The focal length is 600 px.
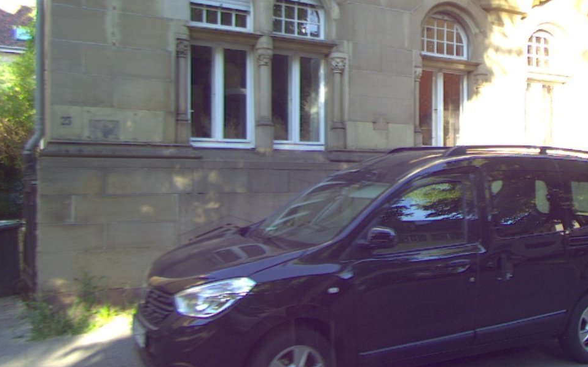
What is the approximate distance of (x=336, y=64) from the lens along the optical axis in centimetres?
775

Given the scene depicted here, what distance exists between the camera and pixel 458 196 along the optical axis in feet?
14.8

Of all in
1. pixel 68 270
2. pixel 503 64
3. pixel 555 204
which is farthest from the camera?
pixel 503 64

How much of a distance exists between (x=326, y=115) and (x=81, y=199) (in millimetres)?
3035

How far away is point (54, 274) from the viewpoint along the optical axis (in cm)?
649

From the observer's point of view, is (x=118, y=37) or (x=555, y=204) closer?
(x=555, y=204)

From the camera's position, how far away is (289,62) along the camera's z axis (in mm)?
7837

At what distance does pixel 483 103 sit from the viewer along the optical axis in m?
8.73

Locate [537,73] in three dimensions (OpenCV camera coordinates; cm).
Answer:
(392, -170, 924)

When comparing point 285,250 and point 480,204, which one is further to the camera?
point 480,204

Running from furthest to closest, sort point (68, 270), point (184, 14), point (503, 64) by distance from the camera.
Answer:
point (503, 64)
point (184, 14)
point (68, 270)

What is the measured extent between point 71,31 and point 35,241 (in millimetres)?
2068

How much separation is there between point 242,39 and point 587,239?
4.49 m

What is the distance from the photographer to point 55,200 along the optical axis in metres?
6.47

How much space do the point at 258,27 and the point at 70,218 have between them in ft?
9.66

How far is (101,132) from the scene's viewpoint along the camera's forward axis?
675cm

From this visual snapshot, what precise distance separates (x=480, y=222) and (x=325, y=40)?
3835 mm

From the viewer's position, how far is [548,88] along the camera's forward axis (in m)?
9.78

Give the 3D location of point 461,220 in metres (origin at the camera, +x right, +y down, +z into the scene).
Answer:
(1.28, 0.28, 4.52)

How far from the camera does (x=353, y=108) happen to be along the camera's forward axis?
7.84 meters

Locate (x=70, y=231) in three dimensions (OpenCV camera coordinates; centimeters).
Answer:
(-221, 46, 650)

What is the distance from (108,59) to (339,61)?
8.99ft

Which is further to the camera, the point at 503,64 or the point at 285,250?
the point at 503,64
